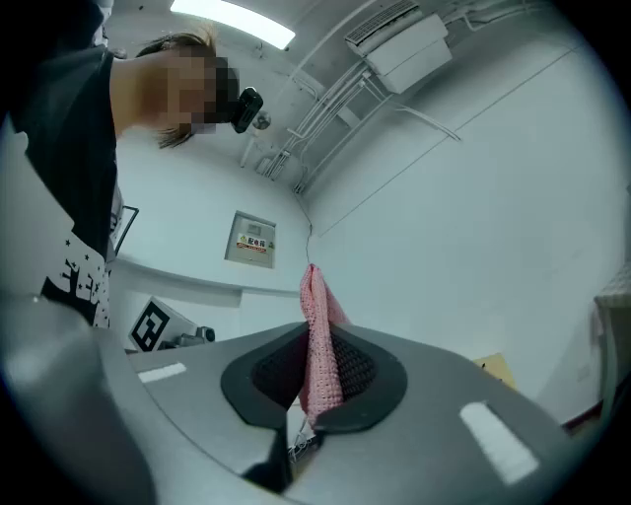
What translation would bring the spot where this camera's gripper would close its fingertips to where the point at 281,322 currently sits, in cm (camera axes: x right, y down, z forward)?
(-30.3, 58.7, 110.0)

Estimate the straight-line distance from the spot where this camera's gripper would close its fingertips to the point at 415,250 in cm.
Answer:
104.4

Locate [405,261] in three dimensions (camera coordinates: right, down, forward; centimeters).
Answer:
(61.4, 8.9, 93.9)

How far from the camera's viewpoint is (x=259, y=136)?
150.1 centimetres

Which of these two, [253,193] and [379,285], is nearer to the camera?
[379,285]

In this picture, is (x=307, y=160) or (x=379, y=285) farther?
(x=307, y=160)

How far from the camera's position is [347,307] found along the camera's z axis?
1220mm

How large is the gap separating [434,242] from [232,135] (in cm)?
233.2

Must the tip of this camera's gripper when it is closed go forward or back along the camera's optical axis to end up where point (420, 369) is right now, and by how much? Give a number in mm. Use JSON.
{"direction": "back", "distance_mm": 66}

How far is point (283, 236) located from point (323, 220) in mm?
525

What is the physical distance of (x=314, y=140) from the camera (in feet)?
5.35

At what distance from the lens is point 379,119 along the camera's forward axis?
140.3 centimetres

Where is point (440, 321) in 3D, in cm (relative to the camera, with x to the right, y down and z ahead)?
(71.3, 41.7, 66.5)

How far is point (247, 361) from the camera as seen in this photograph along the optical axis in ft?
0.16

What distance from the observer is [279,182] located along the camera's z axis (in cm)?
206.5

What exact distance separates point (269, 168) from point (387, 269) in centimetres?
190.2

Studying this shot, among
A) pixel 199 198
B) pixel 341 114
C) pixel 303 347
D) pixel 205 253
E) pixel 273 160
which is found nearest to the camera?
pixel 303 347

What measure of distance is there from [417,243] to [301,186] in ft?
5.96

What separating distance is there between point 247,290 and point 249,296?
0.05m

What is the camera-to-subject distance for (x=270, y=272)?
1.33m

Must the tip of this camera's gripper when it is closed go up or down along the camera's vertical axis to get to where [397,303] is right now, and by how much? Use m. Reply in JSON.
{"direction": "down", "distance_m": 0.316}

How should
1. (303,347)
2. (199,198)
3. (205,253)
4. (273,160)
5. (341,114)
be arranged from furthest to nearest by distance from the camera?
(273,160), (341,114), (199,198), (205,253), (303,347)

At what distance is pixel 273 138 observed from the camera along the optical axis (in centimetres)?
156.3

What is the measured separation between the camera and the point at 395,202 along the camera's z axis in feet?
3.60

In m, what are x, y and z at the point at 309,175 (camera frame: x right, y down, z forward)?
(-0.114, -1.078, 2.037)

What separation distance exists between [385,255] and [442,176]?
2.413ft

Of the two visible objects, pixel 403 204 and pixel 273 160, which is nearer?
pixel 403 204
